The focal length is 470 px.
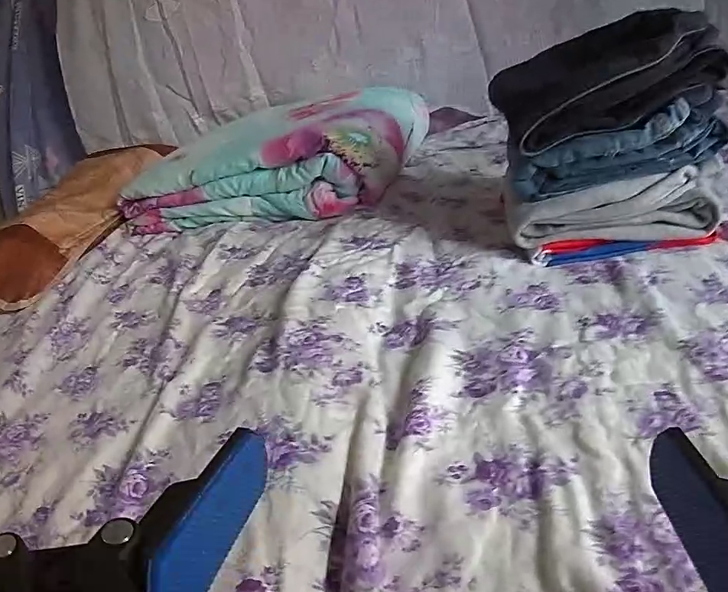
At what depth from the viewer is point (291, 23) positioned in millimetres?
858

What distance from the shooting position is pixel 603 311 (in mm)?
330

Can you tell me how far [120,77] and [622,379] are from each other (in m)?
1.17

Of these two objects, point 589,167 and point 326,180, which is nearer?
point 589,167

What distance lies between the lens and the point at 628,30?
375mm

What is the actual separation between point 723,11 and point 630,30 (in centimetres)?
54.6

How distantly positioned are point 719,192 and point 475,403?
52.7cm

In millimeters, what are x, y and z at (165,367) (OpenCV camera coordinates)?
(-161, 55, 351)

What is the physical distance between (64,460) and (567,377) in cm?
34.3

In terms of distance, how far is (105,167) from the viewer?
831mm

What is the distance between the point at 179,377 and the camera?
1.092 feet

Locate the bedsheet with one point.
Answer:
(461, 352)

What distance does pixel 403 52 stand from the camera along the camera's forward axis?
85.9cm

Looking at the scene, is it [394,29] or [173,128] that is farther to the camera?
[173,128]

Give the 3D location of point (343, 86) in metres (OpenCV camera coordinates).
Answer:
(-0.056, -0.432, 0.916)

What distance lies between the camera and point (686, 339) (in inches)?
10.85

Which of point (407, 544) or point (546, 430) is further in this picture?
point (546, 430)

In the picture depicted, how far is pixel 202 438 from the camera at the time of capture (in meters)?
0.27
